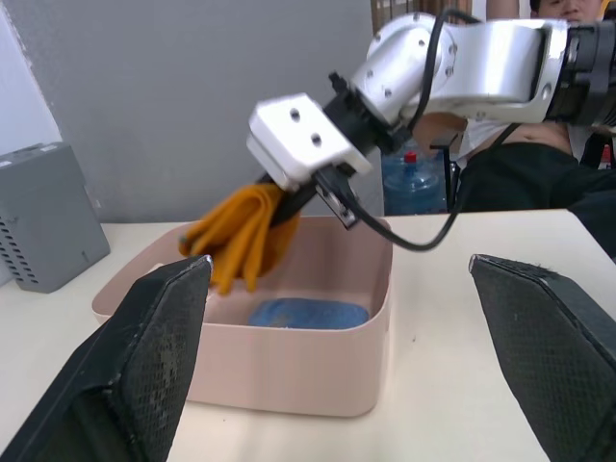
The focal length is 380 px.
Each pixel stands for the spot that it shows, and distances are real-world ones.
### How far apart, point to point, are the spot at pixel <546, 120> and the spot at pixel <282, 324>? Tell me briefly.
About 26.7 cm.

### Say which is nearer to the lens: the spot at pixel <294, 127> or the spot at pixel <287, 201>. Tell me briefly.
The closer one is the spot at pixel <294, 127>.

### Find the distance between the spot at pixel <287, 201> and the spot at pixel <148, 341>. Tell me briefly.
About 19.0 cm, straight-line.

